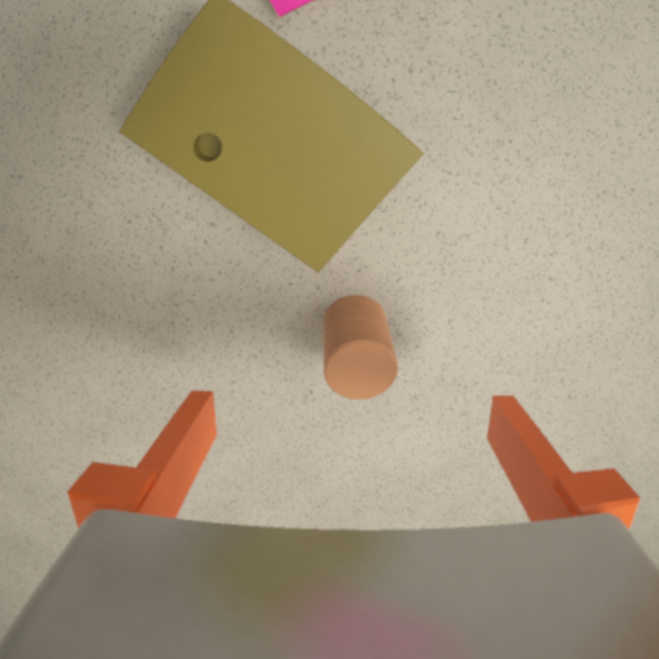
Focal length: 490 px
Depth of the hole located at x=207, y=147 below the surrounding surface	0.7 centimeters
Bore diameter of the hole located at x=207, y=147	0.9 centimeters
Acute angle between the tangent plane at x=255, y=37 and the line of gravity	90°
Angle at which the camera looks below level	59°
